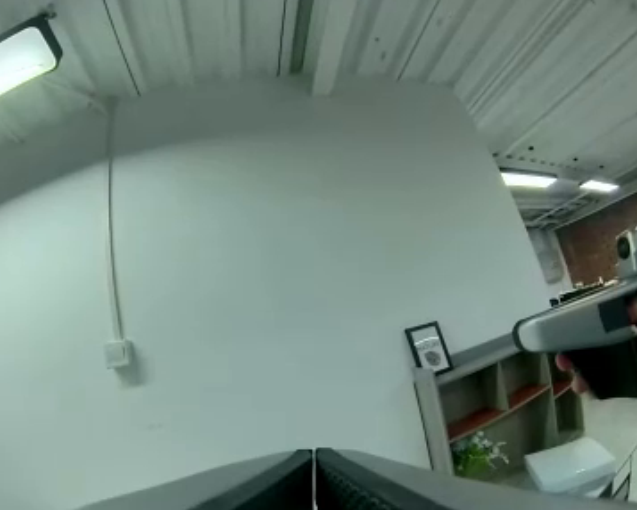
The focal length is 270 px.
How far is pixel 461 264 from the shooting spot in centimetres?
115.3

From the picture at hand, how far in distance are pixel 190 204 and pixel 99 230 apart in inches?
14.96

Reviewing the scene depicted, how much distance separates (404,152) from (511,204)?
2.292ft

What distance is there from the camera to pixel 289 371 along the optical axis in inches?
33.30

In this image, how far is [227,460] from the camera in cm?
69.1

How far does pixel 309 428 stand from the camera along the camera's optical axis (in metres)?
0.782

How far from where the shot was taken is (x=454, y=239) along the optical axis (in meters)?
1.194

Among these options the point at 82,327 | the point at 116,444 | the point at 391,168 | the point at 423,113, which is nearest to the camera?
the point at 116,444

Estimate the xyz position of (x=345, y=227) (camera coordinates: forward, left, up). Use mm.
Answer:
(1093, -106, 112)

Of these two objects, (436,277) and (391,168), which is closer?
(436,277)

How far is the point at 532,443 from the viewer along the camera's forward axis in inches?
33.24

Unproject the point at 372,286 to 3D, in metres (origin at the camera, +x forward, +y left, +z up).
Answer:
(1.021, -0.205, -0.116)

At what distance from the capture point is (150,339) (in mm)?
798

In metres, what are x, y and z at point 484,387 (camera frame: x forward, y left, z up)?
(0.928, -0.707, -0.522)

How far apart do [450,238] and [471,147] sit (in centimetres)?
71.3

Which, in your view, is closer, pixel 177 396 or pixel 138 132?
pixel 177 396

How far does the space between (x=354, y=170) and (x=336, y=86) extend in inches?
23.37

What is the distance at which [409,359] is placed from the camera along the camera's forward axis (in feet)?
3.092

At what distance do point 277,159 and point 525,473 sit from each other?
176.0 cm

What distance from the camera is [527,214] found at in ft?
14.060

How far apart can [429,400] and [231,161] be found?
1.214 m

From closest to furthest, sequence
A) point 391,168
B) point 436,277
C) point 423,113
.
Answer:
1. point 436,277
2. point 391,168
3. point 423,113
